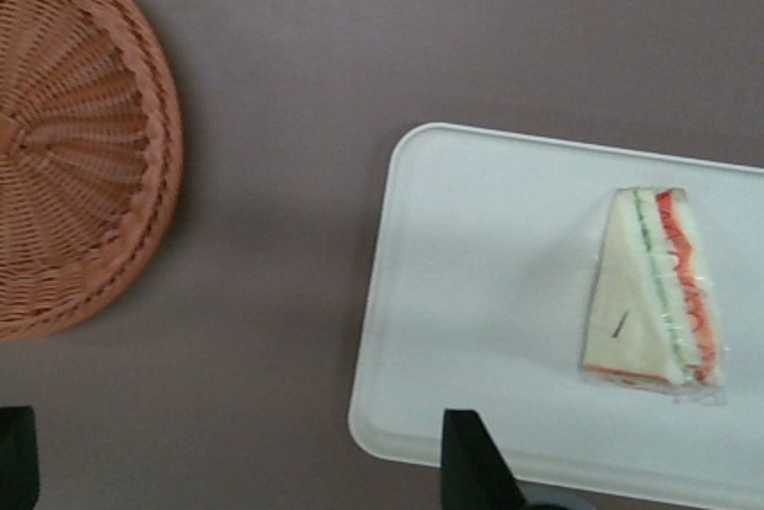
Where along the depth axis is the cream tray, counting from the camera?
The depth of the cream tray is 20.6 in.
Would you mind estimating how wide the sandwich is?
For the sandwich, the width is 3.0 in.
Distance, the cream tray @ column 468, row 294 to the sandwich @ column 658, row 290?
The distance of the cream tray from the sandwich is about 5.1 in.
From end to end, how long is the sandwich?
The longest side of the sandwich is approximately 5.5 in.
